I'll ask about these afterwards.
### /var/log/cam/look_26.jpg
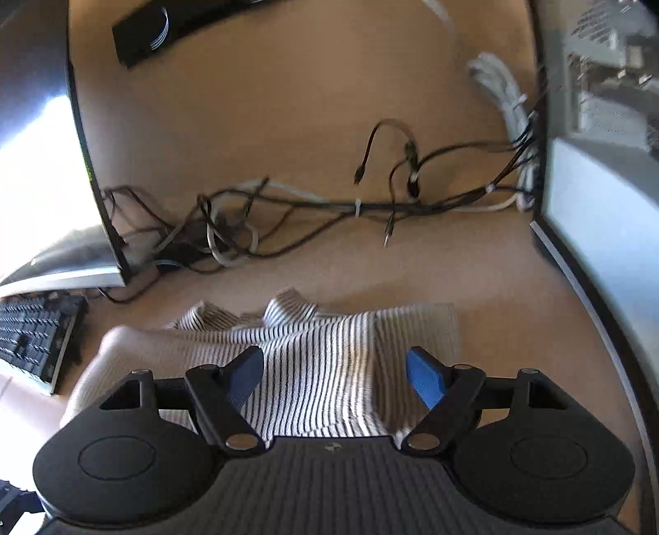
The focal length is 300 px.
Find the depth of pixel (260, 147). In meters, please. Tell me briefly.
Close to 0.336 meters.
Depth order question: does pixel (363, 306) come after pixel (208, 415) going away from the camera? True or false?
True
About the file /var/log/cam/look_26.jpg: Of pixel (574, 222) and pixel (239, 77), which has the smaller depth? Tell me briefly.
Pixel (574, 222) is closer.
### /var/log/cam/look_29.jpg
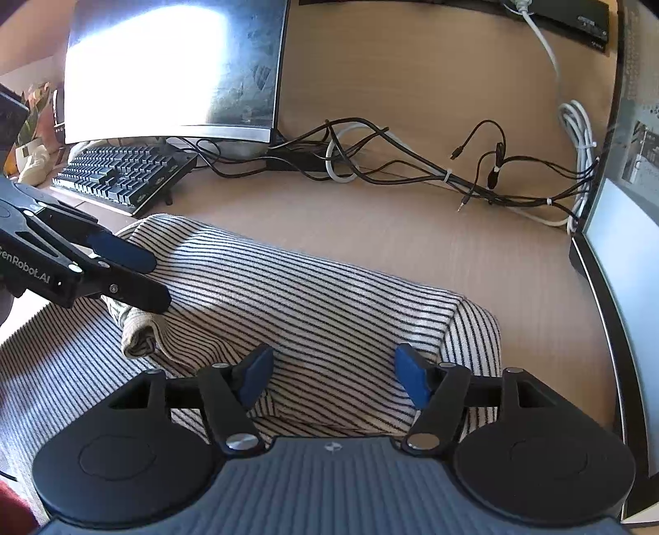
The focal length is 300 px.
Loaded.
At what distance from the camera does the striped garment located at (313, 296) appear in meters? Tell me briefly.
Maybe 0.178 meters.
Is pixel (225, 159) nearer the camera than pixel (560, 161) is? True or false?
False
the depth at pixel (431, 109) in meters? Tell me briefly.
Somewhere near 0.376 meters.
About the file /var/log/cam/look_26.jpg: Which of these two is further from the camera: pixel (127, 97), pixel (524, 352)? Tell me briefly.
Pixel (127, 97), it's more distant.
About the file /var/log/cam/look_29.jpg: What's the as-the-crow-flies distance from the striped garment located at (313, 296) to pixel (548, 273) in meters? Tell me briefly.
Estimated: 0.282 meters.
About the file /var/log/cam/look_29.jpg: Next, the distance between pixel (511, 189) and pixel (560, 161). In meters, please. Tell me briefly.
It comes to 0.091 meters.
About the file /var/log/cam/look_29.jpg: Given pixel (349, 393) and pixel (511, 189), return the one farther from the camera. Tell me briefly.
The more distant is pixel (511, 189).
